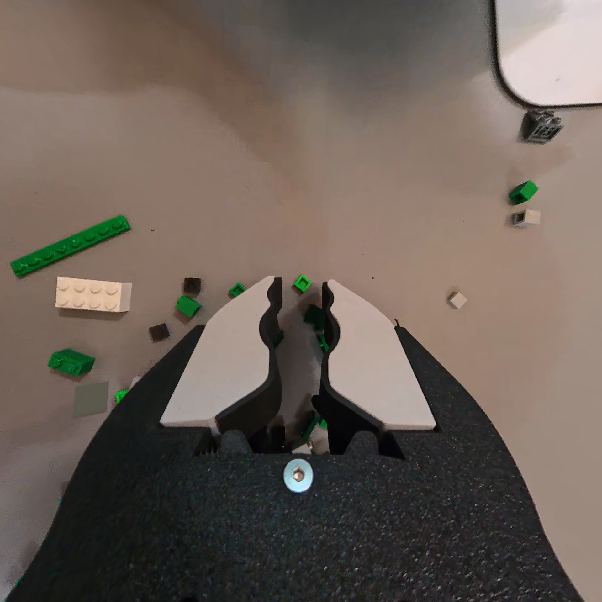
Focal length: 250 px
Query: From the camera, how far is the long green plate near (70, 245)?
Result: 13.8 cm
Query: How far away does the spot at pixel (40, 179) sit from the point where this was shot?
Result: 13.9 cm
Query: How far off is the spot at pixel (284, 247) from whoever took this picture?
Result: 15.1 cm
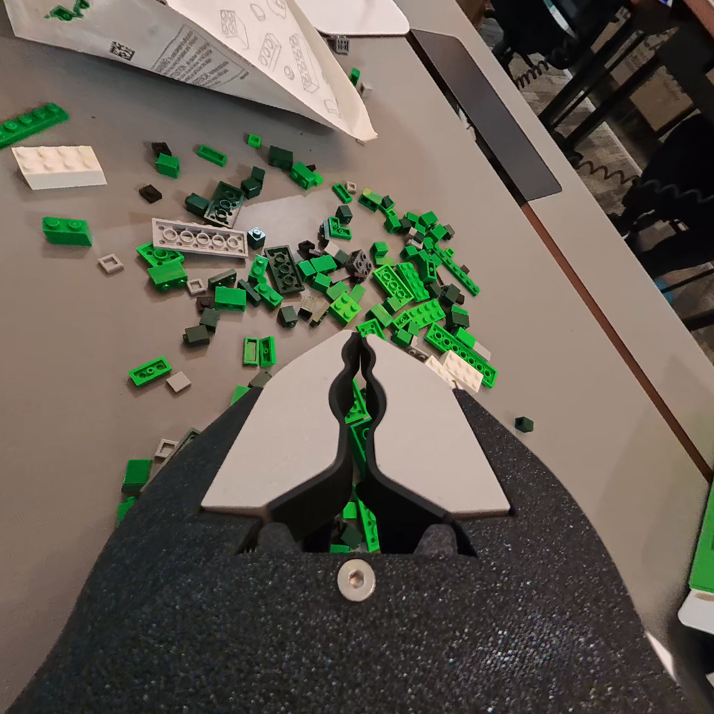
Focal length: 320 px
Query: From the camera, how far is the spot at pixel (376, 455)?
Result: 7.4 cm
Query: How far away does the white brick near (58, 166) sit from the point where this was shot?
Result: 16.3 cm
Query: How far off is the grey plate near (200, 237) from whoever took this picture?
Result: 18.4 cm
